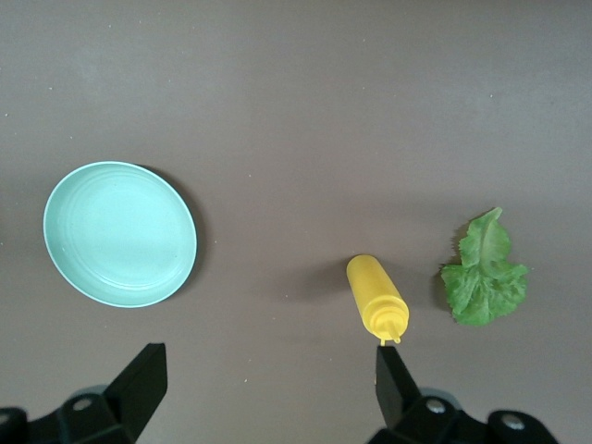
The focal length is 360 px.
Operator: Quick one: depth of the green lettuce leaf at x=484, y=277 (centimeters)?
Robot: about 48.7 centimeters
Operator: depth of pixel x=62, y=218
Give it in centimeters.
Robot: about 46.7 centimeters
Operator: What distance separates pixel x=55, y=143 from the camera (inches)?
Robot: about 18.0 inches
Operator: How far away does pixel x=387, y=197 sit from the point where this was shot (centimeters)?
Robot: about 47.1 centimeters
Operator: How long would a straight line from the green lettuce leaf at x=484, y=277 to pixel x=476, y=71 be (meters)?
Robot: about 0.268 meters
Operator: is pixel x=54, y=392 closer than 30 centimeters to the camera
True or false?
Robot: false
